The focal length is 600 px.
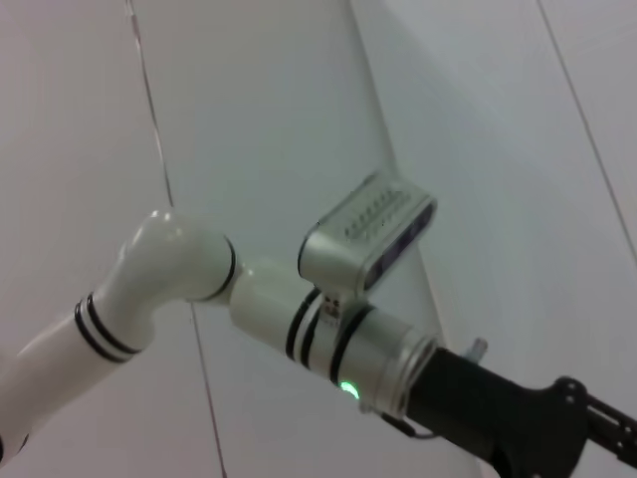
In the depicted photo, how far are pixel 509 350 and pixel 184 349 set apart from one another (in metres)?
0.465

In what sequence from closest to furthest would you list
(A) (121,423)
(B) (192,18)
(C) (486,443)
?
(C) (486,443)
(A) (121,423)
(B) (192,18)

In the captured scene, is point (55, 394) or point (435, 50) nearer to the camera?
point (55, 394)

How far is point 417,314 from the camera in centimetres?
101.9

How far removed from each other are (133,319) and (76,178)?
50.5 centimetres

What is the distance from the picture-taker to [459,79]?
885mm

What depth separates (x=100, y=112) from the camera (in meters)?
0.941

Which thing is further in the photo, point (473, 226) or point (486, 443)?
point (473, 226)

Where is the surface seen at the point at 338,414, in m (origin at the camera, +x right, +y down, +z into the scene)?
(0.021, 0.266, 0.922)

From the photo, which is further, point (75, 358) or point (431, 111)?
point (431, 111)

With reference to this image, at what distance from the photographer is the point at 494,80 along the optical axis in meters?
0.814

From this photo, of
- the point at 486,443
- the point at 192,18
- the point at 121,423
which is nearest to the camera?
the point at 486,443

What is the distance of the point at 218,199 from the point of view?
37.92 inches

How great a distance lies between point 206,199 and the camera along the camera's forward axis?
95.6cm

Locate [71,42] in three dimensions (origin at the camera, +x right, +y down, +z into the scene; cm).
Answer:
(-39.9, -31.2, 95.7)

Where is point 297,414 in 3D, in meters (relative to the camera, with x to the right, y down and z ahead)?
(-0.042, 0.260, 0.902)

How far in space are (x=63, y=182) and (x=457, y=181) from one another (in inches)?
23.13

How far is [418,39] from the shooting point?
97.1cm

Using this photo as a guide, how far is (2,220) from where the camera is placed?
0.851 metres

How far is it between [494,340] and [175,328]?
0.466 metres

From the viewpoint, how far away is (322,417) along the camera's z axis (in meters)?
0.913

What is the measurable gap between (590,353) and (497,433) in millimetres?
380

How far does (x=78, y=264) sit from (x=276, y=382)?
0.334m
